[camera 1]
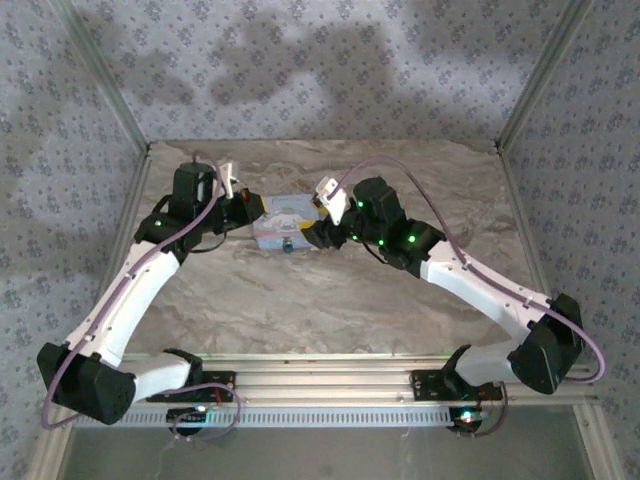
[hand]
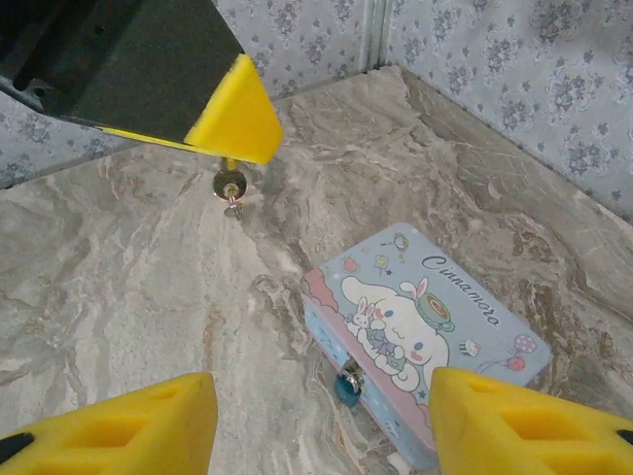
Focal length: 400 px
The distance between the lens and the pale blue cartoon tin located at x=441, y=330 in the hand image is 31.8 cm.
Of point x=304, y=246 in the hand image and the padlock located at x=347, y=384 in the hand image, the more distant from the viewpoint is point x=304, y=246 in the hand image.
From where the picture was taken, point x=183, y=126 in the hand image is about 12.7 cm away.
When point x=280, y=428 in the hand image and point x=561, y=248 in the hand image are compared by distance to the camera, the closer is point x=280, y=428 in the hand image.
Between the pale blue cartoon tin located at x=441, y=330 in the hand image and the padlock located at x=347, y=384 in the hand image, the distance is 9.1 cm.
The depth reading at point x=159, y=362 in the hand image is 37.8 cm.
